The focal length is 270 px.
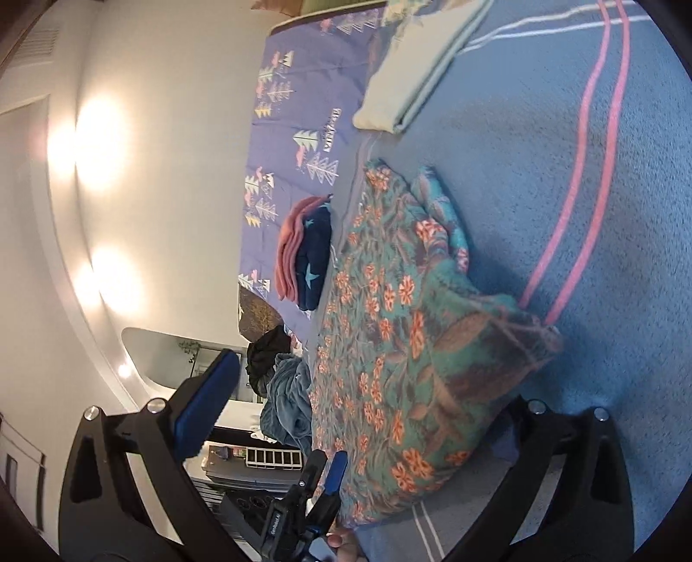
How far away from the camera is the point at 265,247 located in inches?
53.59

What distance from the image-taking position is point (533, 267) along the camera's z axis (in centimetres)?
8.8

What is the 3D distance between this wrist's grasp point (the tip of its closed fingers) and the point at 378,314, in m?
0.100

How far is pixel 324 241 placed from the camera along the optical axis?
20.60 inches

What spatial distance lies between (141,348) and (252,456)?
2.607m

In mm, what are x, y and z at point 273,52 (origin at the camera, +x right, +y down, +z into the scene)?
(-346, -1059, 902)

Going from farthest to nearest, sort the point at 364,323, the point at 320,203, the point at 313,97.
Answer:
1. the point at 313,97
2. the point at 320,203
3. the point at 364,323

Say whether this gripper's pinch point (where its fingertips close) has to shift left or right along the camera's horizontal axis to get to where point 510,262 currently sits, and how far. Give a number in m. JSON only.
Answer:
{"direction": "right", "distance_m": 0.071}

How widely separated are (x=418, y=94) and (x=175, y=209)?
165.4cm

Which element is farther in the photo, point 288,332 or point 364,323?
point 288,332

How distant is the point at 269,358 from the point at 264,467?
144.23 inches

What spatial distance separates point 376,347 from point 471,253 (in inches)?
4.96

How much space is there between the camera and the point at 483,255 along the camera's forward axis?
0.119 m

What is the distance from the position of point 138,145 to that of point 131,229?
1.954ft

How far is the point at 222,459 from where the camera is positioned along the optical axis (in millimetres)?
3452

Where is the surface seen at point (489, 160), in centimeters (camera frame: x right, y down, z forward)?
(7.6, -6.0, 11.8)

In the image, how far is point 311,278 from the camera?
559 mm

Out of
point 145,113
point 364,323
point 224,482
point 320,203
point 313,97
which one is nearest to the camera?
point 364,323

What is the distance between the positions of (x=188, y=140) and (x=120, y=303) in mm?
1597

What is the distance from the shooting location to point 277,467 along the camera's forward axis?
3.552 meters

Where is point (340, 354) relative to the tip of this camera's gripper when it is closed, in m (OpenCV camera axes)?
(-0.009, 0.070, 0.211)

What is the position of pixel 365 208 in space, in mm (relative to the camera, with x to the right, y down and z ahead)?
(22, -79, 313)

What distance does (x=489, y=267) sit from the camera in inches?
4.48

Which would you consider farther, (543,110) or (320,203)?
(320,203)

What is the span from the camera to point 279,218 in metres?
1.215

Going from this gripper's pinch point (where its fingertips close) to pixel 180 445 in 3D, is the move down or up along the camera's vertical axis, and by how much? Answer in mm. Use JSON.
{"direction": "down", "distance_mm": 19}

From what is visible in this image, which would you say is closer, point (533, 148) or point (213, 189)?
point (533, 148)
